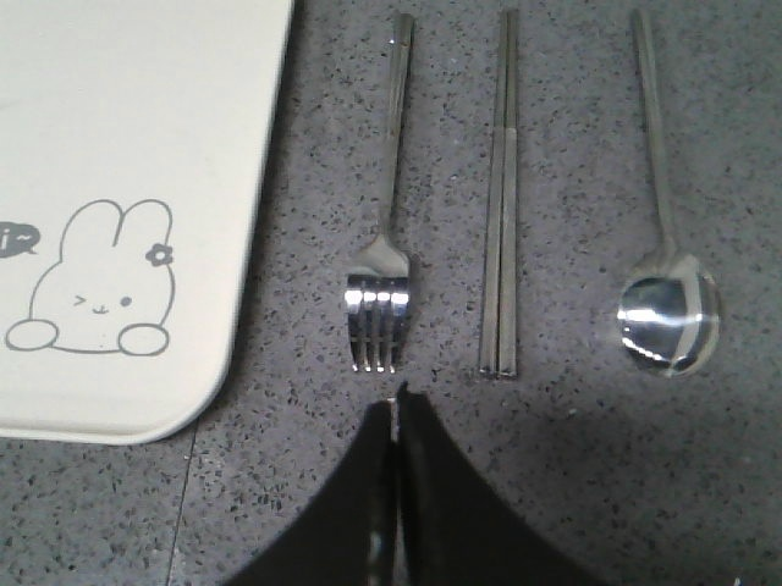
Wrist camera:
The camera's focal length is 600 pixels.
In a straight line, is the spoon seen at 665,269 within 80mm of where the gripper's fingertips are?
No
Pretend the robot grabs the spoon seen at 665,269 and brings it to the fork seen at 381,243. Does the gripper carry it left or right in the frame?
Left
